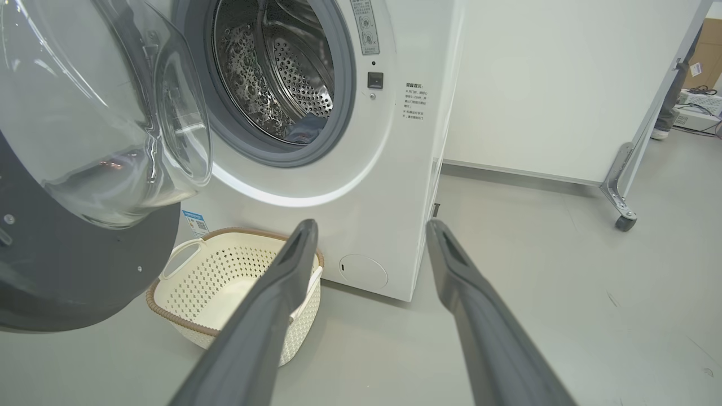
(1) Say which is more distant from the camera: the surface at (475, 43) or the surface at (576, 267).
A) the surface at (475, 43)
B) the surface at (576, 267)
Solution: A
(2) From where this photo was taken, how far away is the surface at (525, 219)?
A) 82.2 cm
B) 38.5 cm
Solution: A
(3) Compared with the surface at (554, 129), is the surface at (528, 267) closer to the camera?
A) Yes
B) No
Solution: A
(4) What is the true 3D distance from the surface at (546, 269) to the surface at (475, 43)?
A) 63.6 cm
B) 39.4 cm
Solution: A
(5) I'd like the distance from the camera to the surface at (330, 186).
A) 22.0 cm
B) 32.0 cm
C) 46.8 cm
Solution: C
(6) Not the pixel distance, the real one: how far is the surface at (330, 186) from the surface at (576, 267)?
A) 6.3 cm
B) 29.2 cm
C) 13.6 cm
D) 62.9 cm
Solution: D
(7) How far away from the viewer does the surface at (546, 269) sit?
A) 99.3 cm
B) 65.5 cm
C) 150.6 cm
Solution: B
